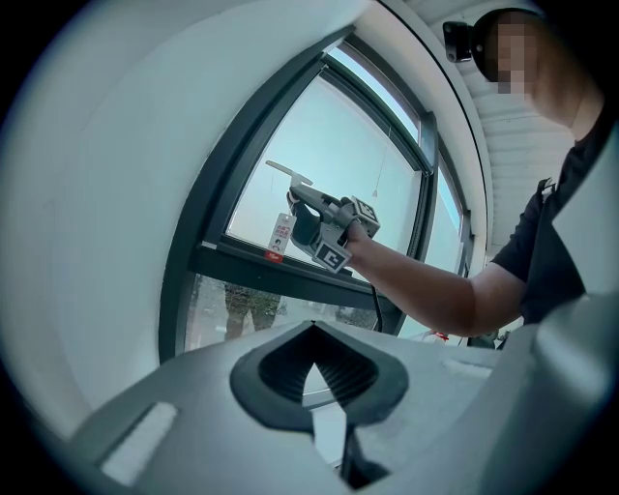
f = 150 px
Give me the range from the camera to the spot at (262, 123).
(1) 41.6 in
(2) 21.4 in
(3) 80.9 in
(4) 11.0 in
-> 4
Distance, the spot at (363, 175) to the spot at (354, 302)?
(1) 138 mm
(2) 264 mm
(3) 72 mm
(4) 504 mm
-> 4
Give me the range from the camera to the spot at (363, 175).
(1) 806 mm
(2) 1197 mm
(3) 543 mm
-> 3
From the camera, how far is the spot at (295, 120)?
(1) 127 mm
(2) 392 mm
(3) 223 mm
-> 2
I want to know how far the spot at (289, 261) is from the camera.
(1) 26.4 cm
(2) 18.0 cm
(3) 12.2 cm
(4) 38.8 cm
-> 4
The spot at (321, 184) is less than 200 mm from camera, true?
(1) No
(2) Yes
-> 1
